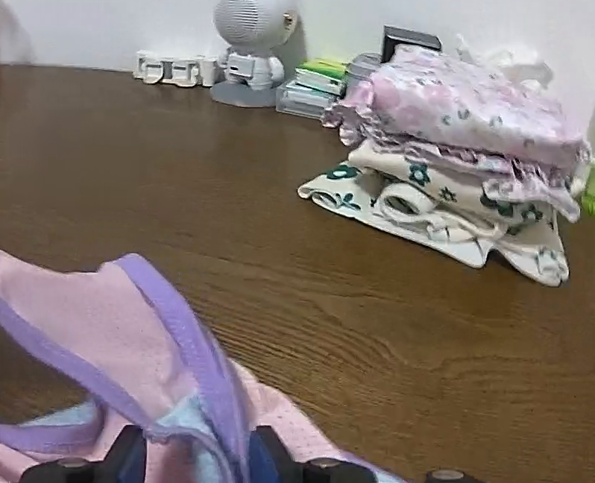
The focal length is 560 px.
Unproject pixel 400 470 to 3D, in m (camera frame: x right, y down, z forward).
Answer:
(0.043, 0.088, 0.203)

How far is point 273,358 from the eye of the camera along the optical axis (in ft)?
0.813

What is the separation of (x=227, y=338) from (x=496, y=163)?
7.32 inches

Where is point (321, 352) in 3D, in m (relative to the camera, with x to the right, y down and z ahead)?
(0.012, 0.051, 0.256)

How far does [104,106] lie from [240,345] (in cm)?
36.2

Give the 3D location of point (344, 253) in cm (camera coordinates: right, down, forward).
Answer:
(2.8, 0.7, 33.0)

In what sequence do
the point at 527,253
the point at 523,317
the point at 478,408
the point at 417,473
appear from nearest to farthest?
the point at 417,473, the point at 478,408, the point at 523,317, the point at 527,253

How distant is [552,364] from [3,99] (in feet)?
1.885

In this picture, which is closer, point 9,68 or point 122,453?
point 122,453

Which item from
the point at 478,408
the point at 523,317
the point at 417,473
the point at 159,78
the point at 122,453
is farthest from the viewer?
the point at 159,78

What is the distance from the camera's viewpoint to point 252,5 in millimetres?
501

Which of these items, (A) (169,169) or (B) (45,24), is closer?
(A) (169,169)

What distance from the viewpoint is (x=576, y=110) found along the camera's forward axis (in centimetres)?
50.2

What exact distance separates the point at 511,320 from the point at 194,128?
0.315 meters

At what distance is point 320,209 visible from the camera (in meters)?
0.376

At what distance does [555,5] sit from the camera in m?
0.468

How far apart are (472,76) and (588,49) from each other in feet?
0.749

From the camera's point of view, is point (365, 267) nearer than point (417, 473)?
No

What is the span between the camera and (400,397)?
23.7 cm

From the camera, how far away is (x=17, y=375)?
0.710 feet

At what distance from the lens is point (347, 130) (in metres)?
0.377

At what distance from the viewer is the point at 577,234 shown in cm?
40.0

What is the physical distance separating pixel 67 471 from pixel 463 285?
0.895 ft
